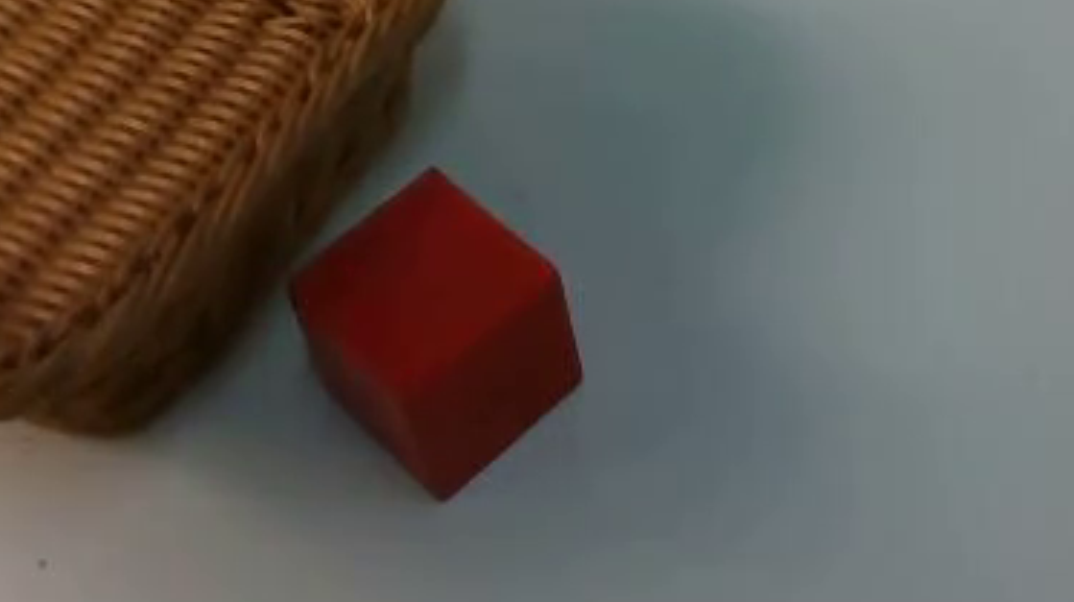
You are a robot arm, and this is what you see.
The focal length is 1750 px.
The red cube is roughly 2.4 inches across.
The camera sees the basket at a depth of 22.1 inches.
